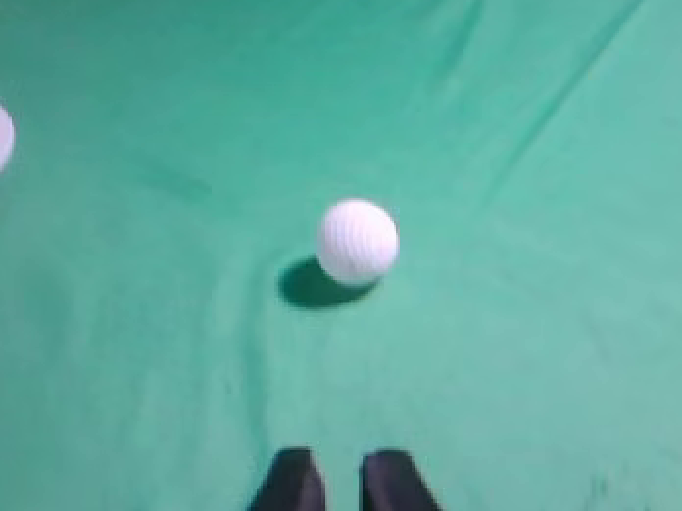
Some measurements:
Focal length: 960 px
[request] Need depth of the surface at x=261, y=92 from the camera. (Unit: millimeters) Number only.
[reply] 634
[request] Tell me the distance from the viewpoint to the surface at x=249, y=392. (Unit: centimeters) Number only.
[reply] 43.6
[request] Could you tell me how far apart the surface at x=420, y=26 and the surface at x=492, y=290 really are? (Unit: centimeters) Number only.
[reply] 27.1
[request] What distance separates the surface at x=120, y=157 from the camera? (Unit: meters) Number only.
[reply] 0.605
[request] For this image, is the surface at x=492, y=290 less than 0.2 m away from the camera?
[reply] no
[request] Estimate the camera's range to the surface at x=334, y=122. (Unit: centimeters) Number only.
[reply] 59.2
